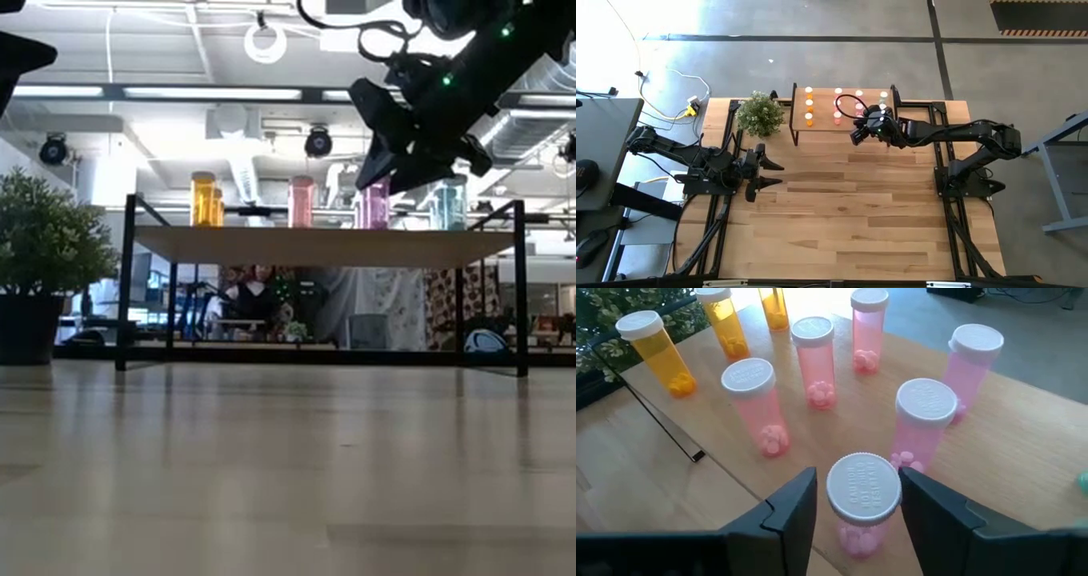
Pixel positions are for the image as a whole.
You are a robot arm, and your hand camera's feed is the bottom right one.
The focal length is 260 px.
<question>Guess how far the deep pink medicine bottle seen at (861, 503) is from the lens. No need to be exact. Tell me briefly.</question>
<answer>About 86 mm.</answer>
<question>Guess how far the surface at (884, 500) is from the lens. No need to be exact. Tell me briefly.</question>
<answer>About 86 mm.</answer>
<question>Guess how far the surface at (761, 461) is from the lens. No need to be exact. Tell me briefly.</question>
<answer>About 171 mm.</answer>
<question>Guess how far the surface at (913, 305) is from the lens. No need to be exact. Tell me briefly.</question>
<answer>About 2270 mm.</answer>
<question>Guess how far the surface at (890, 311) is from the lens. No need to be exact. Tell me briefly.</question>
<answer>About 2231 mm.</answer>
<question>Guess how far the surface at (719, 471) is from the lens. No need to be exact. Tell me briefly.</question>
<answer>About 342 mm.</answer>
